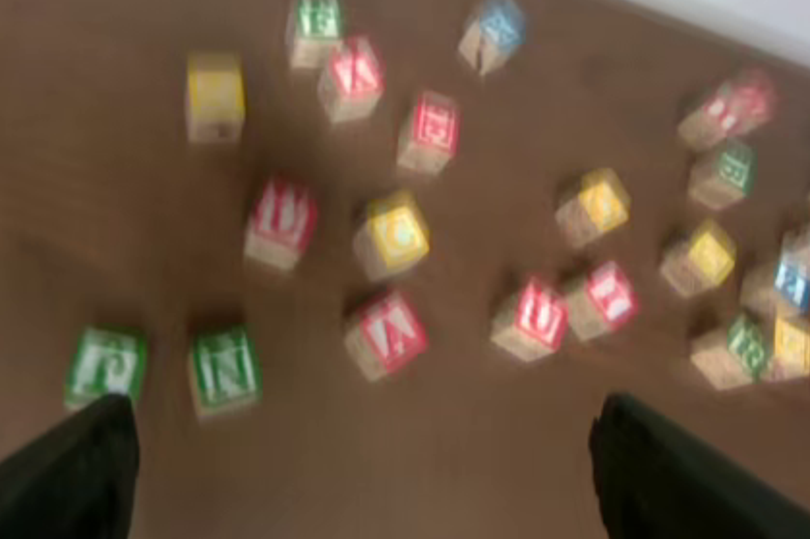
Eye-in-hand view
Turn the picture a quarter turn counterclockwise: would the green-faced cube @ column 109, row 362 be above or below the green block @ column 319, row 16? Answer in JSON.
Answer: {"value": "below"}
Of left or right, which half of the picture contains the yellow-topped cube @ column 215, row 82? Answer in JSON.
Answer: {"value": "left"}
